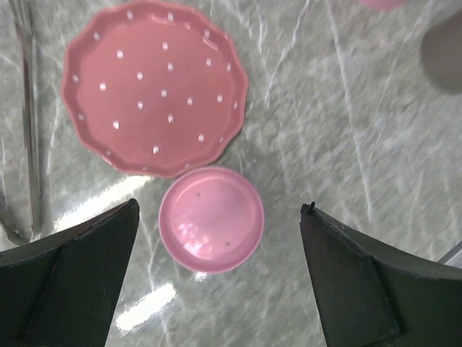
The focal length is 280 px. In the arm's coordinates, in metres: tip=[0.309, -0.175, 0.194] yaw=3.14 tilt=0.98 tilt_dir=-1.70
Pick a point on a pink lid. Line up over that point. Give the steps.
Pink lid: pixel (211, 213)
Where the gripper would land: (197, 203)
Gap right in the picture ≈ 0.016 m
Gap up in the picture ≈ -0.012 m
Picture right, in the arm's axes = (cos(yaw), sin(yaw)) = (cos(3.14), sin(3.14)) = (-1.000, 0.002)
Picture up, in the arm's axes = (-sin(yaw), cos(yaw)) = (-0.002, -1.000)
Move = gap right × picture right + gap up × picture up = 0.016 × (-1.000, 0.002) + (-0.012) × (-0.002, -1.000) = (-0.016, 0.012) m
New position = tip + move = (0.309, -0.175) + (-0.016, 0.012) = (0.293, -0.163) m
Distance to move = √((-0.016)² + 0.012²) = 0.02000 m
Lined up to begin with (within 0.02 m)? 0.02000 ≥ 0.02, so no
